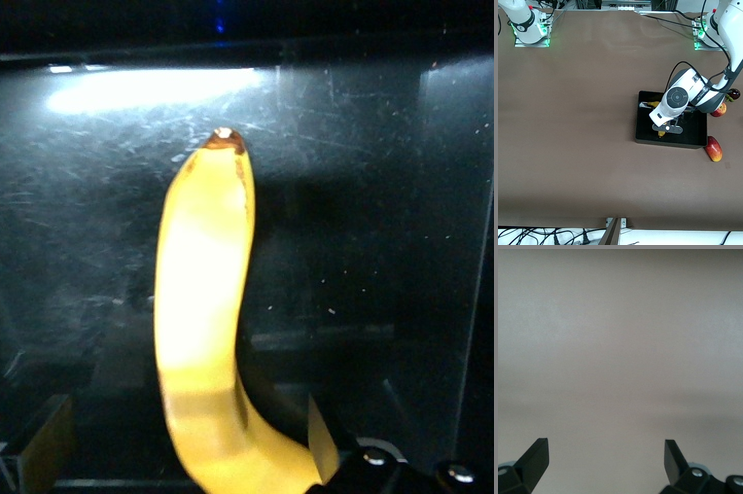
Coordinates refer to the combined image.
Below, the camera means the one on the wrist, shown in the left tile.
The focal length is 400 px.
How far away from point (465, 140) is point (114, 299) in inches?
6.50

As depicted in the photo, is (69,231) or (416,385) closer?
(69,231)

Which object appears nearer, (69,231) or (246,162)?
(246,162)

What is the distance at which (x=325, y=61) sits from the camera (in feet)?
0.511

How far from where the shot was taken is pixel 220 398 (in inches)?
6.18

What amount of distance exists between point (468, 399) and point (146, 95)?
0.204 m

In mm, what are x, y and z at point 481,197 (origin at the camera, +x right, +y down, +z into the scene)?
(99, -21, 174)

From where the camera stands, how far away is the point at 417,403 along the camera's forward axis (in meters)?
0.204

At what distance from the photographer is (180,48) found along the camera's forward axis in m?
0.152

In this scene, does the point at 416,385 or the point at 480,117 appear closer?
the point at 480,117

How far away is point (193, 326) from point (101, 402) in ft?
0.299

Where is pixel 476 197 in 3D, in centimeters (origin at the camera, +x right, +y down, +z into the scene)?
(9.6, -2.1, 17.4)

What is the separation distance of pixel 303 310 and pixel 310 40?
11.3cm

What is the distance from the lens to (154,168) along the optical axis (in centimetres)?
16.6

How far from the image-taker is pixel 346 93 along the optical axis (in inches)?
6.29

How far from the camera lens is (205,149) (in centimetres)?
14.1

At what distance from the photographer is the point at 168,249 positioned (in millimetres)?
140

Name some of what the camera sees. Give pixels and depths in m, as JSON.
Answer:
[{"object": "yellow banana", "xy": [200, 309], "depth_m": 0.145}]
